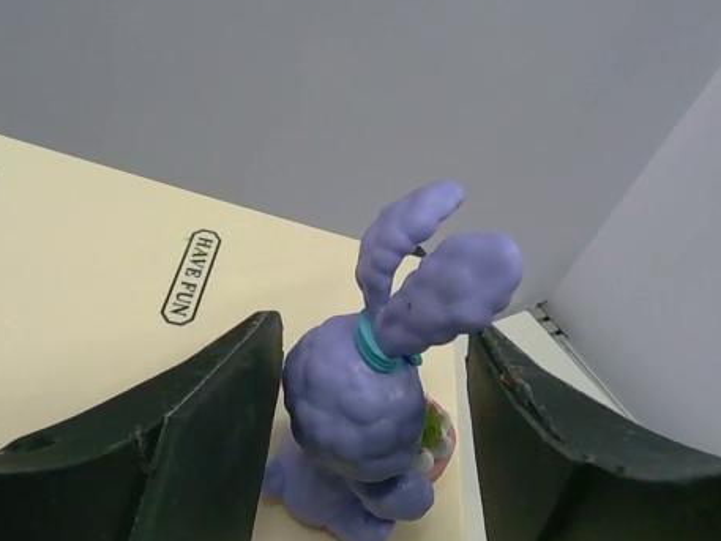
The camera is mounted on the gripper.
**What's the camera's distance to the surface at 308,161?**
about 49.2 cm

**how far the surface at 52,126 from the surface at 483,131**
about 36.8 cm

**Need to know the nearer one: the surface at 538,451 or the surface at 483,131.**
the surface at 538,451

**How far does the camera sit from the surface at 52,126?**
about 36.9 cm

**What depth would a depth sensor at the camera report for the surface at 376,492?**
about 13.3 cm

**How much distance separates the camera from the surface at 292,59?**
about 41.3 cm

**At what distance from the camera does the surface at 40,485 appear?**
about 5.4 cm

